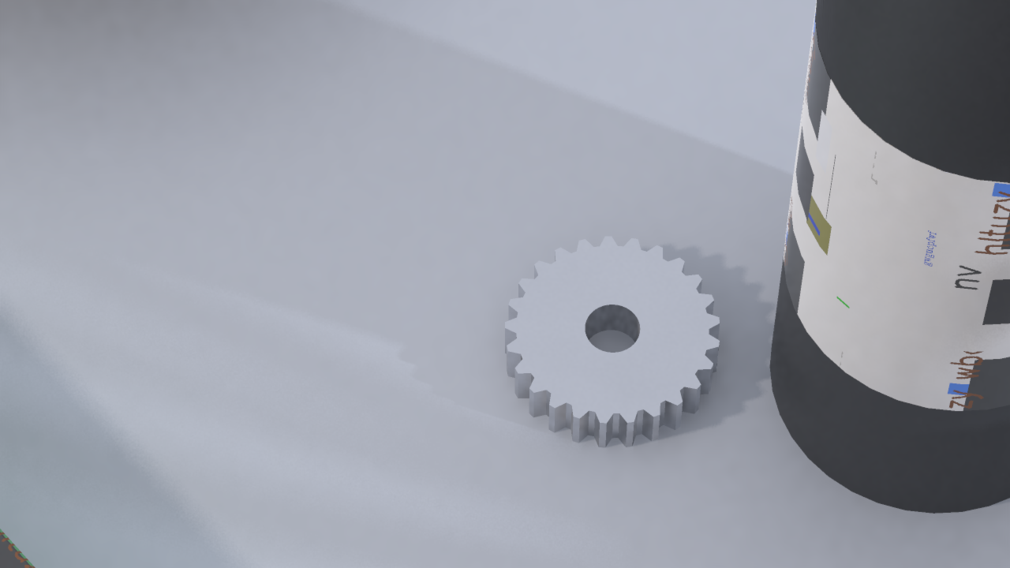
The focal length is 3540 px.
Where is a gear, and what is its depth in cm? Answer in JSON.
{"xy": [594, 375], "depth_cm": 65.5}
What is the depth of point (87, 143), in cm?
69.2
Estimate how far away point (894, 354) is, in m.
0.606
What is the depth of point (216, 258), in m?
0.679
